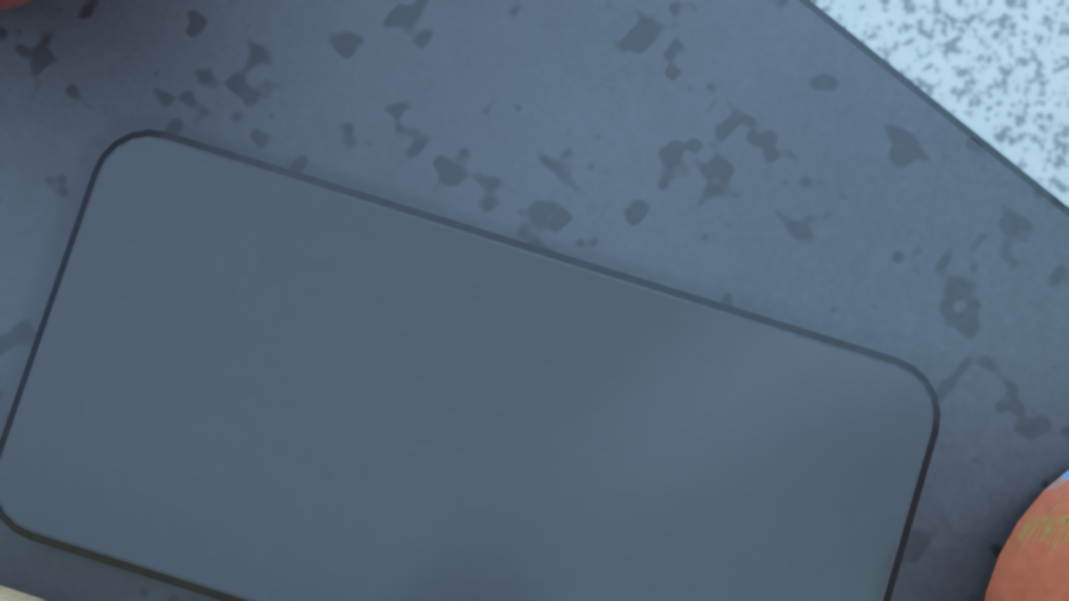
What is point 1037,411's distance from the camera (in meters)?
0.341

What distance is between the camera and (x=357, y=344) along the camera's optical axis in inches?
13.14

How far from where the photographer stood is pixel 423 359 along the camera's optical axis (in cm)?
33.4

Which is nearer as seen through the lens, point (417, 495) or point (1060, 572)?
point (1060, 572)

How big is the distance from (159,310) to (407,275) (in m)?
0.043

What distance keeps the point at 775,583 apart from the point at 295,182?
108 millimetres

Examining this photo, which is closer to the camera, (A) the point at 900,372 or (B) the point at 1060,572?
(B) the point at 1060,572

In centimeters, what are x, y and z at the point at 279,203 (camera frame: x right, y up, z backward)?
(-4.4, 1.7, -33.7)

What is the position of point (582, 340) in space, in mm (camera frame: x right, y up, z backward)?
(8, -7, -334)

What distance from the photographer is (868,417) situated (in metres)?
0.333

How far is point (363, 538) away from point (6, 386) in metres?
0.070

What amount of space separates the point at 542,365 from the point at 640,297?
0.021 metres

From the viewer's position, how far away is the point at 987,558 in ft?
1.110

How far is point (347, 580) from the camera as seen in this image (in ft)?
1.080

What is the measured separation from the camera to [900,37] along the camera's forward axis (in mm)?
1193

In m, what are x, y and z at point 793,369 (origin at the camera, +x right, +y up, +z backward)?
(0.045, -0.012, -0.334)

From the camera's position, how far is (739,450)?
1.089 feet

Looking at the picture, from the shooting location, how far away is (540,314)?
0.335 m

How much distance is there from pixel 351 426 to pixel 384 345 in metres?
0.015
